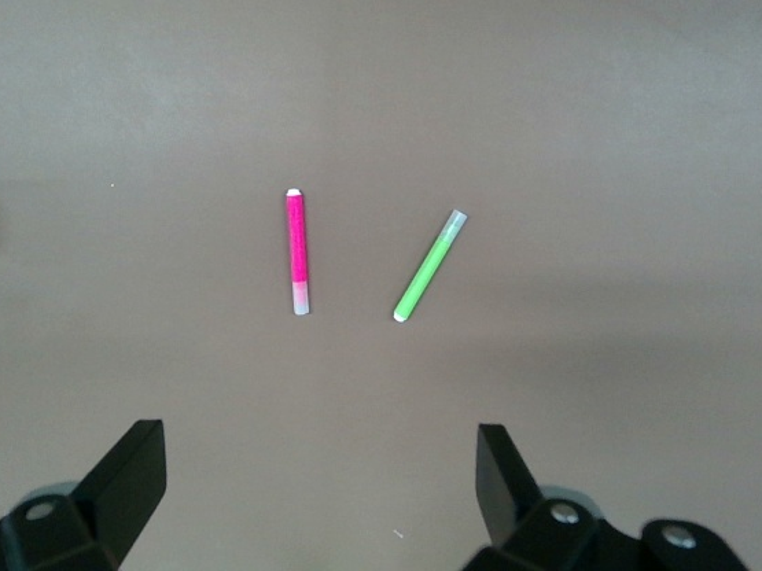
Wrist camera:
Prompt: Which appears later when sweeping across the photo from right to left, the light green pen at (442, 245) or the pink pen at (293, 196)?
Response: The pink pen

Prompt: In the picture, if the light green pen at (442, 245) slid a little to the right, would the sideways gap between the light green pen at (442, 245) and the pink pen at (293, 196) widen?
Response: Yes

